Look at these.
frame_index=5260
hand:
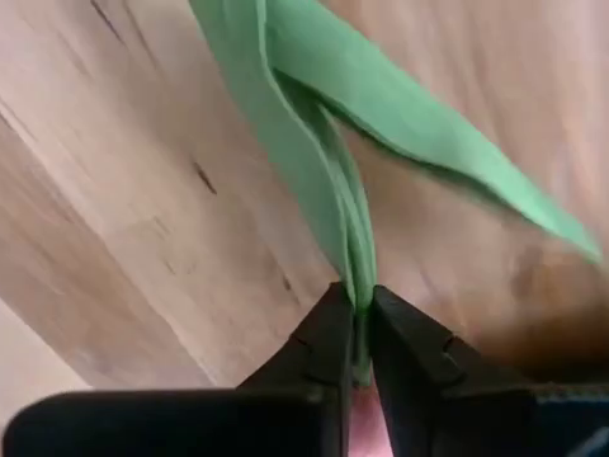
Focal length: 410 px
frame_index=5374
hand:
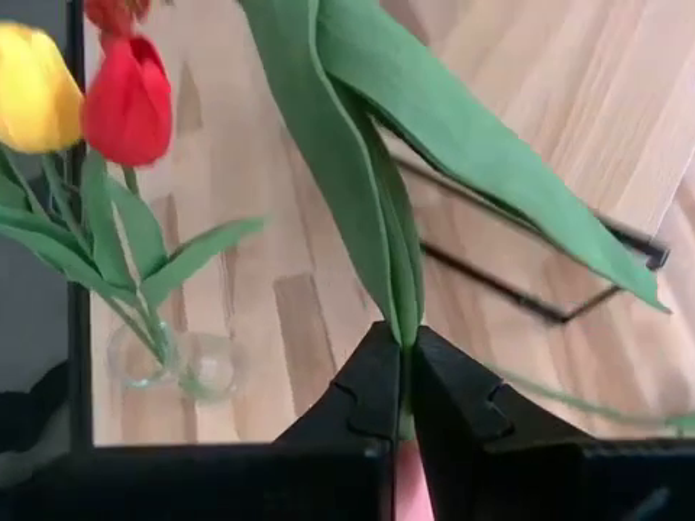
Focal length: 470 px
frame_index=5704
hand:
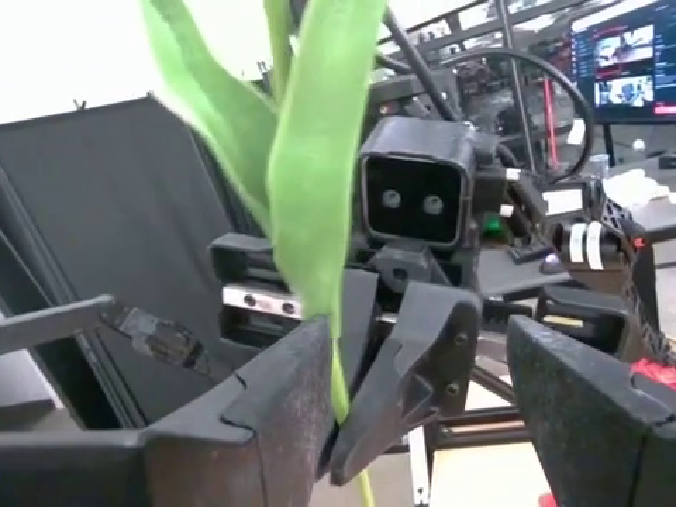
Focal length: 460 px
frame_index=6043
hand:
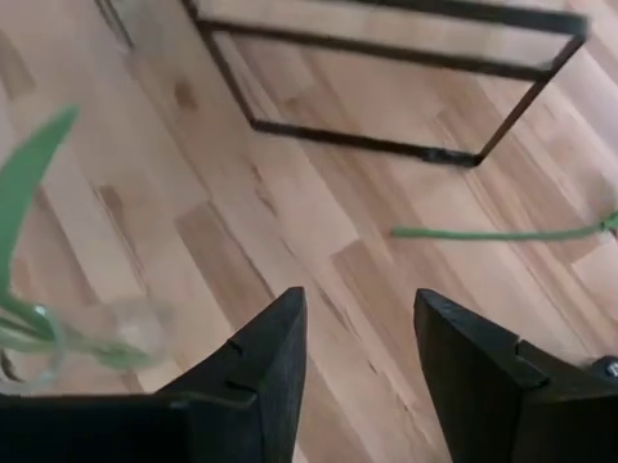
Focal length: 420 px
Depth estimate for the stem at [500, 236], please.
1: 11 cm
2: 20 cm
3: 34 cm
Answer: 3: 34 cm
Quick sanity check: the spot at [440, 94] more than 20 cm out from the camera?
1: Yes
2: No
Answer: 1: Yes
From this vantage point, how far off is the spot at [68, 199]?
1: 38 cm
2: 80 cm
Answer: 1: 38 cm
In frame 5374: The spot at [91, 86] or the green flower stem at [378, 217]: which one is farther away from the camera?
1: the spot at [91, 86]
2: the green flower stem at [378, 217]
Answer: 1: the spot at [91, 86]
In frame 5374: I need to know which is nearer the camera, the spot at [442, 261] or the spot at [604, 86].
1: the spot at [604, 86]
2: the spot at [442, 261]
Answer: 1: the spot at [604, 86]
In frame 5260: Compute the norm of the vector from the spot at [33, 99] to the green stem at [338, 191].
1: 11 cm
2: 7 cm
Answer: 2: 7 cm
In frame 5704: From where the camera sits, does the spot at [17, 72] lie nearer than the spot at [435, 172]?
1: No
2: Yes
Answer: 1: No
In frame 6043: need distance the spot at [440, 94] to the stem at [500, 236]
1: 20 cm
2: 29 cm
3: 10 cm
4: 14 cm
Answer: 4: 14 cm
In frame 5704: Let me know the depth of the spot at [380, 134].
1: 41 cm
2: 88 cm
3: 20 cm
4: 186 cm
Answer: 3: 20 cm
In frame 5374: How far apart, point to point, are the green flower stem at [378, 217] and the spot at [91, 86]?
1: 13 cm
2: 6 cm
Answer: 1: 13 cm
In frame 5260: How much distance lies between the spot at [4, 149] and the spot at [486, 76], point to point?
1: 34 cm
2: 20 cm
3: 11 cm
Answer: 3: 11 cm
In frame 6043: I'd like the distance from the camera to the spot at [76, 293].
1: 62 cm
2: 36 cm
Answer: 2: 36 cm
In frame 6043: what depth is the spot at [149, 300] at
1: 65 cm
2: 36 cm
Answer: 2: 36 cm
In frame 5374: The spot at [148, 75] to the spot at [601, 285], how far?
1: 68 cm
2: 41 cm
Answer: 2: 41 cm
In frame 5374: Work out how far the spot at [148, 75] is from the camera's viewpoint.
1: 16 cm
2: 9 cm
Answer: 1: 16 cm
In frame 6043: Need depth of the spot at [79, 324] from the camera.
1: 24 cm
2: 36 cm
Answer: 2: 36 cm
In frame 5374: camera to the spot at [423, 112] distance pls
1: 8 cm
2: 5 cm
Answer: 1: 8 cm
